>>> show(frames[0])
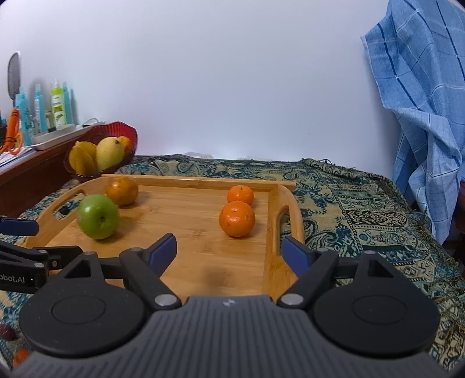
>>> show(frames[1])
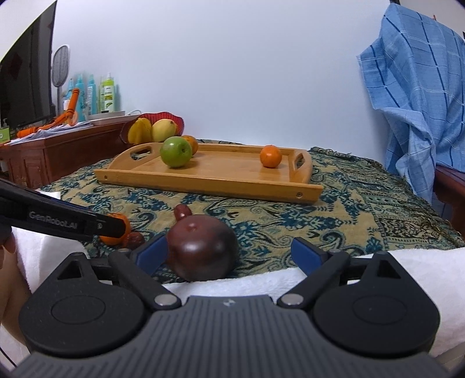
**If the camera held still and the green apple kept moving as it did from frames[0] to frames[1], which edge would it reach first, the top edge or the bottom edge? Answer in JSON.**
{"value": "the top edge"}

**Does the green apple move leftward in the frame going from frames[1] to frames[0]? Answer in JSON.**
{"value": "yes"}

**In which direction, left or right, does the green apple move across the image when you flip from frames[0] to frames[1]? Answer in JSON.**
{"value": "right"}

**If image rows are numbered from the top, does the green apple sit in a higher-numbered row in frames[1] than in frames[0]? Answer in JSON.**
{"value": "no"}

